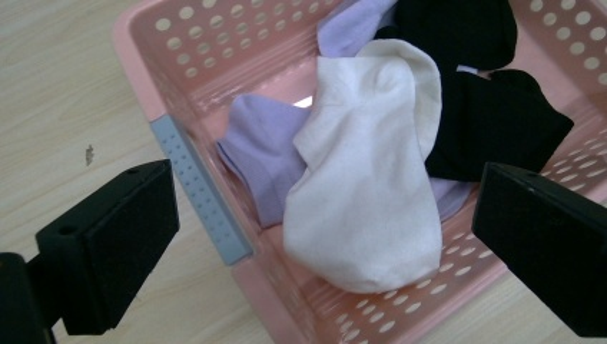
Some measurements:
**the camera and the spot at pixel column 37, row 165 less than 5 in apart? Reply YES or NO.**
NO

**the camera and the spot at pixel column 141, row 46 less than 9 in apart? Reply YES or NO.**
YES

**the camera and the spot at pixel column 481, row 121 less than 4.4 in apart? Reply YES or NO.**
NO

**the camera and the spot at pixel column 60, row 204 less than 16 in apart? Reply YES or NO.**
YES

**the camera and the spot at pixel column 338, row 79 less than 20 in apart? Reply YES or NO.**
YES

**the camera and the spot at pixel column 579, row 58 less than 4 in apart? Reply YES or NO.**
NO

